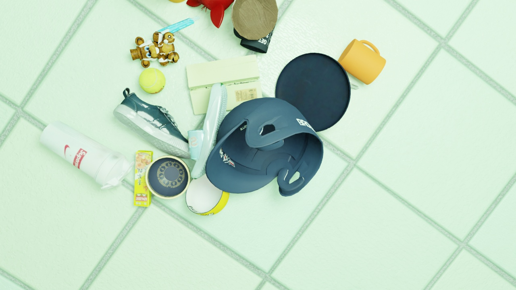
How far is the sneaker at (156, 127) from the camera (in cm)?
94.2
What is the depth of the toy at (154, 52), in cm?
92.8
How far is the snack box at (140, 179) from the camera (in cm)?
98.0
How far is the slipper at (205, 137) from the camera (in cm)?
92.1
